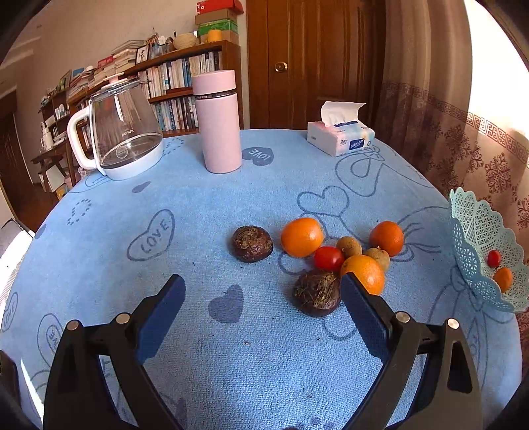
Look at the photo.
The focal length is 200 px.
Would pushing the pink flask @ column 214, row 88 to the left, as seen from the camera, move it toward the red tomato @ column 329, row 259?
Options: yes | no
no
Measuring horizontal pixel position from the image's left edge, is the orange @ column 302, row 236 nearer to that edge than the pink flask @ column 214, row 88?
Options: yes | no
no
